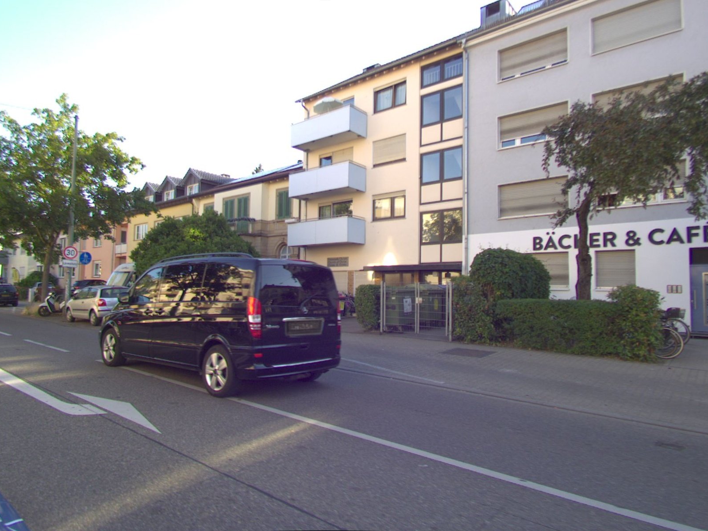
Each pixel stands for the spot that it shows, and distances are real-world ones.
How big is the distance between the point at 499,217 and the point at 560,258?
2.83 metres

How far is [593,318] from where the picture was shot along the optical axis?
9.79 meters

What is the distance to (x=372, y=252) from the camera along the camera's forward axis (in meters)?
22.5

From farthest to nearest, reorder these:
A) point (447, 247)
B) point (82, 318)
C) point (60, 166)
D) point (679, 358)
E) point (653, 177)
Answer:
point (60, 166) > point (447, 247) > point (82, 318) > point (679, 358) > point (653, 177)

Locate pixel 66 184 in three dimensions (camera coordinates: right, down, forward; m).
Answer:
(-13.90, -3.81, 20.57)

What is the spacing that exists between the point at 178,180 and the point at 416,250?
25.1 m

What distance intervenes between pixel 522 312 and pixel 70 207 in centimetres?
2141

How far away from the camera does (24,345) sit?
10.1 metres

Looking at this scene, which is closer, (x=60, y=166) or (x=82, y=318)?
(x=82, y=318)

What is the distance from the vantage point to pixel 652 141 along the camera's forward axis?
7.93 metres

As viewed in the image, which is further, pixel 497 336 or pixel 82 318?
pixel 82 318

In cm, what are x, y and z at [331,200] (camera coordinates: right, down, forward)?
(-126, -348, 2433)

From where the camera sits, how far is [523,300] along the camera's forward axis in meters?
12.3

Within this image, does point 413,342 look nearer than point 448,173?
Yes

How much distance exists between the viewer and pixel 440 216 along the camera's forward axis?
20.3m

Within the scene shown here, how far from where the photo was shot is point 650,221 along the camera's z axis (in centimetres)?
1541

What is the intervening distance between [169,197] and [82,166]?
57.8ft

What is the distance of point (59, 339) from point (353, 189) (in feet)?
47.3

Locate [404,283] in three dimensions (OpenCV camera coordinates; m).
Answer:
(1.44, 0.49, 12.75)

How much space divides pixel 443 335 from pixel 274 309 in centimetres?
854

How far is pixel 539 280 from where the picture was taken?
1357 centimetres

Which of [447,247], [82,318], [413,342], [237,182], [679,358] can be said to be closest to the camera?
[679,358]

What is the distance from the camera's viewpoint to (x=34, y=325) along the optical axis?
16.0 metres
